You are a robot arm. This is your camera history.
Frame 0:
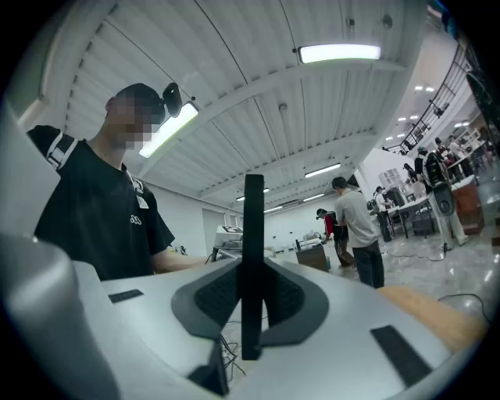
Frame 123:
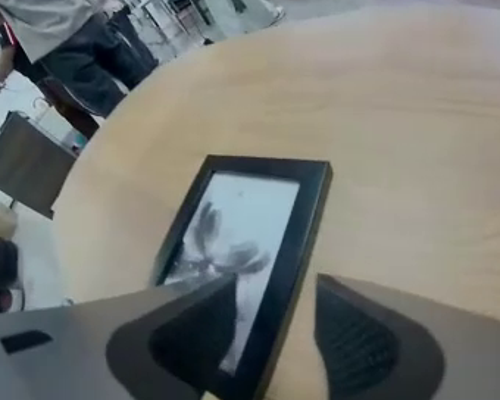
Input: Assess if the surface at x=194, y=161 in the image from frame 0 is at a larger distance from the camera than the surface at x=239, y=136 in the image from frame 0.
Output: Yep
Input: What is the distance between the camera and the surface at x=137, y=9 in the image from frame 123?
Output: As far as I can tell, the surface at x=137, y=9 in the image from frame 123 is 8.7 ft from the camera.
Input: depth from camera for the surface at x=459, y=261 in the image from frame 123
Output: The surface at x=459, y=261 in the image from frame 123 sits 0.3 ft from the camera.
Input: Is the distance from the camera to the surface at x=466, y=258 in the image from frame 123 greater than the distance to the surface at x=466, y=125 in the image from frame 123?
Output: Nope
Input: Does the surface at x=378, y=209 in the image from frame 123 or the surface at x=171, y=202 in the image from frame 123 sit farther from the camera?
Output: Of the surface at x=378, y=209 in the image from frame 123 and the surface at x=171, y=202 in the image from frame 123, the camera is farther from the surface at x=171, y=202 in the image from frame 123.
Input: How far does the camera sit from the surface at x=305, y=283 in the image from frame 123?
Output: The surface at x=305, y=283 in the image from frame 123 lies at roughly 0.4 ft from the camera.
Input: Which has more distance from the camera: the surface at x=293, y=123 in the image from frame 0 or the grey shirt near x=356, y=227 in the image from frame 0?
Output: As for the grey shirt near x=356, y=227 in the image from frame 0 and the surface at x=293, y=123 in the image from frame 0, the farther away is the surface at x=293, y=123 in the image from frame 0.
